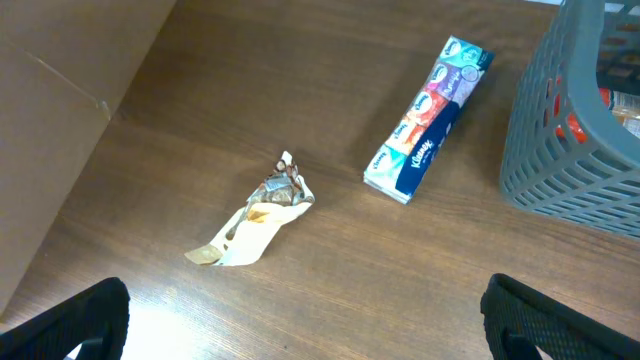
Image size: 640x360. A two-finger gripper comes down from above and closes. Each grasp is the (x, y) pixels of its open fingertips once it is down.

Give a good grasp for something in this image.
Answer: [[404, 107], [457, 132]]

